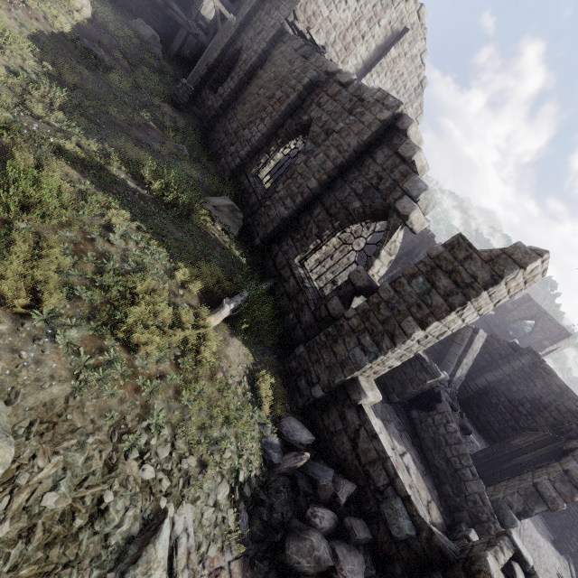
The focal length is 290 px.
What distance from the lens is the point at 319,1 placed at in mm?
13320

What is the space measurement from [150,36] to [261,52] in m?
7.04

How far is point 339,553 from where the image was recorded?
181 inches

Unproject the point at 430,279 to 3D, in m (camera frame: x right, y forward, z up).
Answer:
(2.96, 6.05, 0.20)

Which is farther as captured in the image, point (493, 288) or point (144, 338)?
point (493, 288)

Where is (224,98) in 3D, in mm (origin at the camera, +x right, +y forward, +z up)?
(-3359, 15031, 9888)

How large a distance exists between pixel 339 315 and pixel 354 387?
178 centimetres

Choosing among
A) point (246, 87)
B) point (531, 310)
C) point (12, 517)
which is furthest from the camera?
point (531, 310)

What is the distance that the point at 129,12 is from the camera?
16.9 metres

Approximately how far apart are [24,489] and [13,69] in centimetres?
1050

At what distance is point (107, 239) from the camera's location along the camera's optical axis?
5.35 meters

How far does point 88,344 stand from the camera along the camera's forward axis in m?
4.00

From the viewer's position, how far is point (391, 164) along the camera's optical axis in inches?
309

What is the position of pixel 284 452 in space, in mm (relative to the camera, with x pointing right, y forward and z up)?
(-98, 5723, -3246)

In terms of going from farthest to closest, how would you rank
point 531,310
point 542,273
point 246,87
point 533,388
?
point 531,310, point 533,388, point 246,87, point 542,273

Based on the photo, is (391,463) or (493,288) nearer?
(493,288)

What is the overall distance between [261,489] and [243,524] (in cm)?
65

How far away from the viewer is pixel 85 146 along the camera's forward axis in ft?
23.1

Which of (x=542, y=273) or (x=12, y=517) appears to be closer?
(x=12, y=517)

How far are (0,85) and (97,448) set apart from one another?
9.18 meters

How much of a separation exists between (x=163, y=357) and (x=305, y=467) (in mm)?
3588

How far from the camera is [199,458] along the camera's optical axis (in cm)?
445

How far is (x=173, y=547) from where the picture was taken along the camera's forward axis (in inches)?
141
